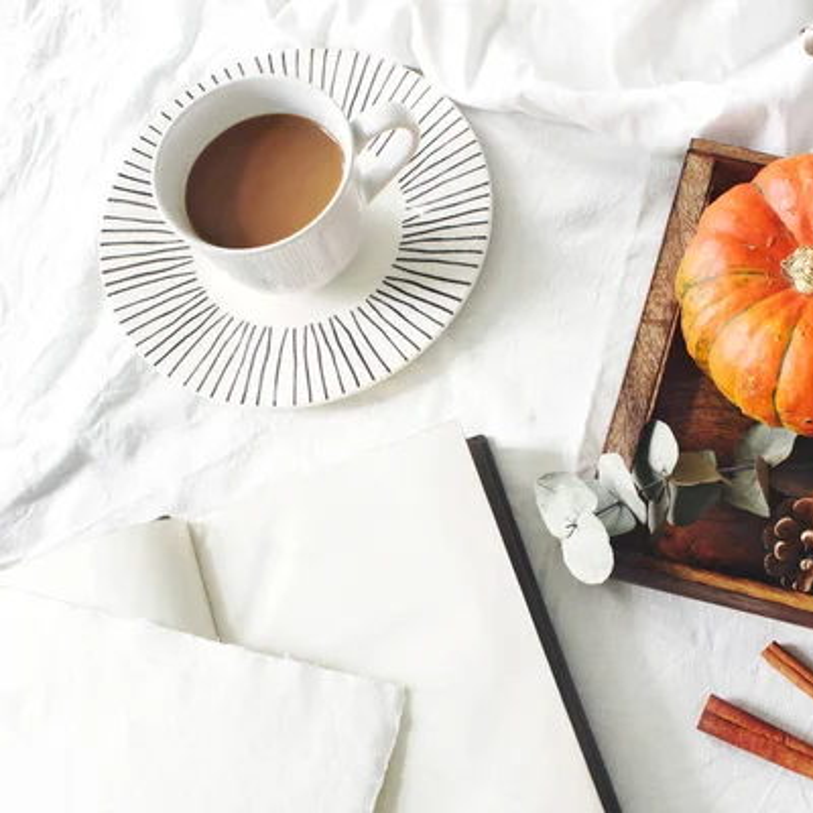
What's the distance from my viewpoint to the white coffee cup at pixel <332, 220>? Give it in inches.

27.6 in

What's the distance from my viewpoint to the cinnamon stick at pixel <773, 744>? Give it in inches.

27.4 in

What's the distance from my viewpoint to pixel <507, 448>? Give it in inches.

29.6 in

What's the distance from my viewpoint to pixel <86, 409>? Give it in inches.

30.1 in

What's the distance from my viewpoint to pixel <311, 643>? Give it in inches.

27.2 in

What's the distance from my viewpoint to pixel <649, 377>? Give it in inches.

28.3 in

